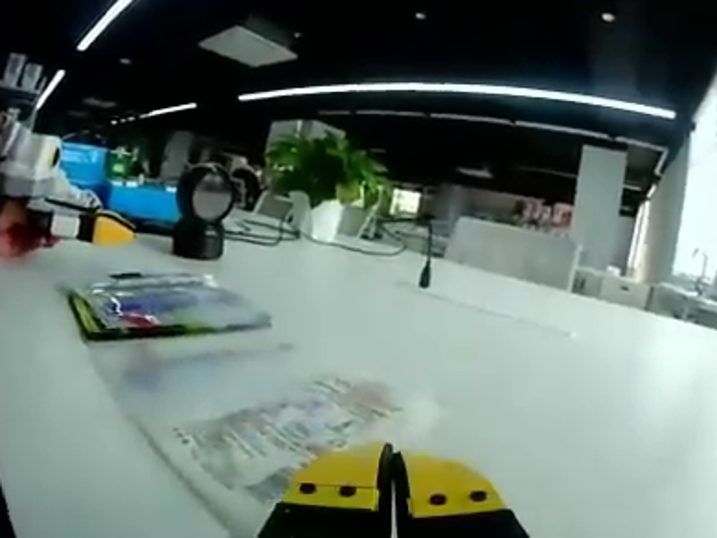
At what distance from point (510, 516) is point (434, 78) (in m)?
4.547

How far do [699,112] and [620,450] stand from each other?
4.238m

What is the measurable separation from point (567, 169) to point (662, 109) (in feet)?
6.139

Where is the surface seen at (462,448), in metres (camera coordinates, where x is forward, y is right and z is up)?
(0.184, 0.052, -0.095)

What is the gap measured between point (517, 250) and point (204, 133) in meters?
5.317

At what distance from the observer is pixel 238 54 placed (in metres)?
4.023

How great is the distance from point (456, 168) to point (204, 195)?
16.113 feet

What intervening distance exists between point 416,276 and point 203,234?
403 millimetres

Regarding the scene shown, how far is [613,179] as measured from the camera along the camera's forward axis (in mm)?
4444

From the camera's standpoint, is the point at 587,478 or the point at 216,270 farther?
the point at 216,270

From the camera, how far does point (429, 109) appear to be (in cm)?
462.3

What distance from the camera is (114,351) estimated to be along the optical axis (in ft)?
0.679

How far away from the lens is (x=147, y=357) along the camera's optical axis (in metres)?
0.214

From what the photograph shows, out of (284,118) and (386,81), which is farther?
(284,118)

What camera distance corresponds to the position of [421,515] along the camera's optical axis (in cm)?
7.0

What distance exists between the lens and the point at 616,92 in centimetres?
298.9

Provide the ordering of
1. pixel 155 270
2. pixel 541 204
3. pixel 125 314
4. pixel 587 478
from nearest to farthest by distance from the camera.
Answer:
pixel 587 478 < pixel 125 314 < pixel 155 270 < pixel 541 204

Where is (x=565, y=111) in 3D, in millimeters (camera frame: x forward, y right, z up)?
(3895, 2416, 1901)

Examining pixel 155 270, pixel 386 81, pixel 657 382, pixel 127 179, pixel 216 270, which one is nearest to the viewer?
pixel 657 382

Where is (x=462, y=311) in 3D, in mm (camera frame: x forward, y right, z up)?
(518, 141, -58)

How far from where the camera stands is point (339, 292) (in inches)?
19.67

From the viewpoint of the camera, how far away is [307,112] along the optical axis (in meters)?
5.222
